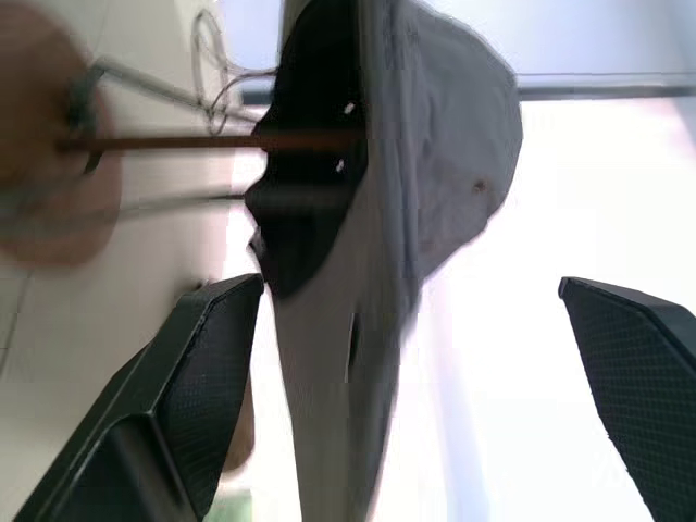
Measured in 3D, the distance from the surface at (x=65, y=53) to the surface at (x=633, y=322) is 33.5 centimeters.
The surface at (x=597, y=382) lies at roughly 8.9 centimeters from the camera.
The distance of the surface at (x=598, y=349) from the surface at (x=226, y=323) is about 7.6 centimeters.
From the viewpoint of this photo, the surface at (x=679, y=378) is 6.6 centimeters away.
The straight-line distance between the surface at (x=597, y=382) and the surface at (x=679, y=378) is 2.4 centimeters.
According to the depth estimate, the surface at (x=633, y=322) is 7.7 centimeters from the camera.
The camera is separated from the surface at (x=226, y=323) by 8.0 centimeters.
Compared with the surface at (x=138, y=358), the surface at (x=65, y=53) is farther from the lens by 20.7 centimeters.
